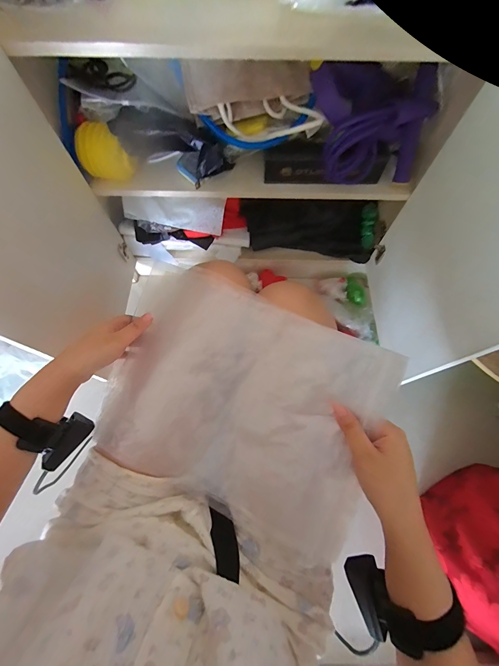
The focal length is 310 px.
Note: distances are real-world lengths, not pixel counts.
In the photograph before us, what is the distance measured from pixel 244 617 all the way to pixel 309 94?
72.2cm

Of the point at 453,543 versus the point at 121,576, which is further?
the point at 453,543

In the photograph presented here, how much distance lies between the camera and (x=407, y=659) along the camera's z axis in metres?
0.29

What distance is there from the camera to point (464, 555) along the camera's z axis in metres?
0.57

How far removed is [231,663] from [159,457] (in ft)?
0.69

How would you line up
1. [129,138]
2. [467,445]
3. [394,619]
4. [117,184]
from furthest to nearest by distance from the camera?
[467,445]
[117,184]
[129,138]
[394,619]

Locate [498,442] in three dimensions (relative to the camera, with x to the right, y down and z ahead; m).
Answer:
(0.668, 0.293, 0.822)

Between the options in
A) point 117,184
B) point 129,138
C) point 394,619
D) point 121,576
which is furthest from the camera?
point 117,184

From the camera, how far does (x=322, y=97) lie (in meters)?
0.54

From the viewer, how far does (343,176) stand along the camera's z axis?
2.010 feet

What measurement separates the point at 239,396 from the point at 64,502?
0.881 ft

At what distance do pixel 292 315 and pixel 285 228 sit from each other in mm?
539

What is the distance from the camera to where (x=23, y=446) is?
340 millimetres

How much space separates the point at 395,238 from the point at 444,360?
32.7 cm

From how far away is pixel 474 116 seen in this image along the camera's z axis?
0.47m

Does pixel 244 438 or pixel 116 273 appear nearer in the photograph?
pixel 244 438

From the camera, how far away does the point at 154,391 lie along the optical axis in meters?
0.39

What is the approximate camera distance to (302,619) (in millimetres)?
347

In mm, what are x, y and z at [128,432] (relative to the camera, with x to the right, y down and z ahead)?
(-153, 126, 388)

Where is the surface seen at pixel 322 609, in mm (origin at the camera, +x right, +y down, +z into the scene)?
(89, 335, 372)

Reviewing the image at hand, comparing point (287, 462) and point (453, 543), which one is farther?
point (453, 543)

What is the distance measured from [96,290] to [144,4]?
0.55 m

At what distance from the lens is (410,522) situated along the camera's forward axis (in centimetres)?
27.1
